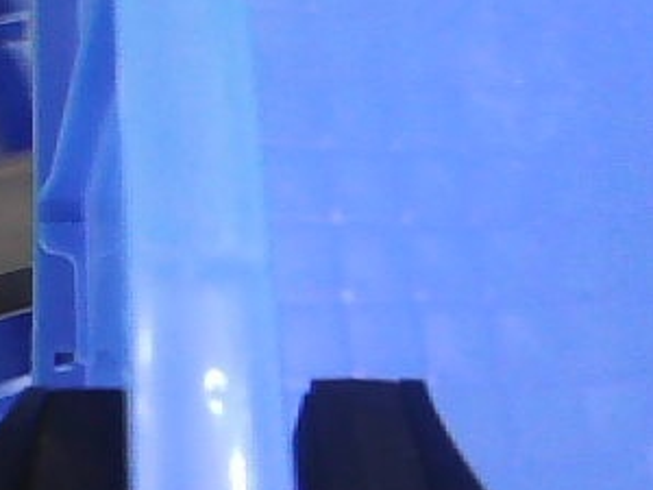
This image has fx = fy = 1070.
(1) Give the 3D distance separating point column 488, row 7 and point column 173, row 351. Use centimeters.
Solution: 25.0
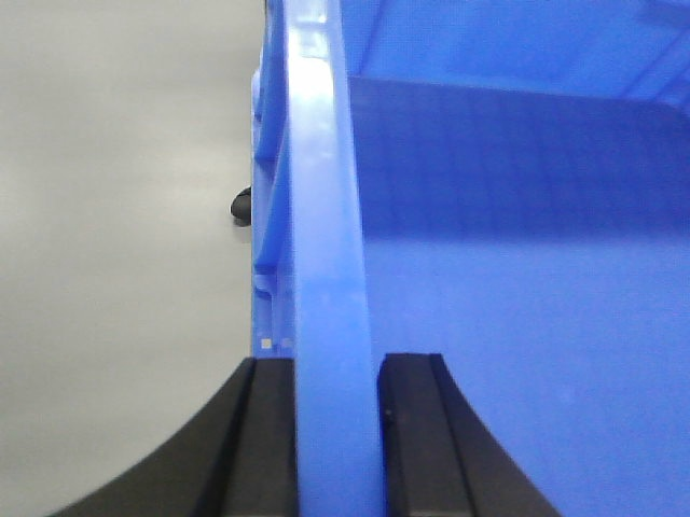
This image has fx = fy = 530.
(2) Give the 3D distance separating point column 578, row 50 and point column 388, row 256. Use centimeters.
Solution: 18.3
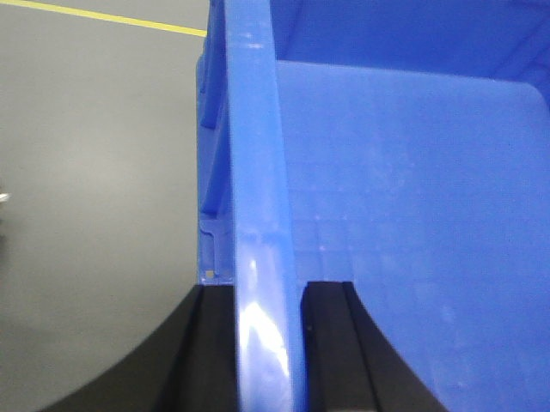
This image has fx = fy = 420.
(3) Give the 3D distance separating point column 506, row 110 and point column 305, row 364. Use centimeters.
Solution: 37.6
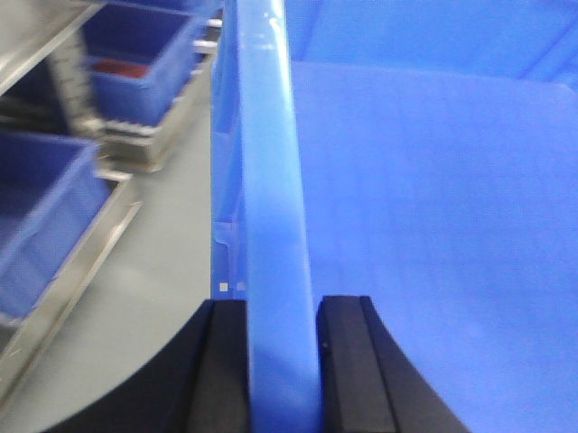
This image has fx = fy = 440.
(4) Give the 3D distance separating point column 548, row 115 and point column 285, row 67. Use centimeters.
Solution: 35.9
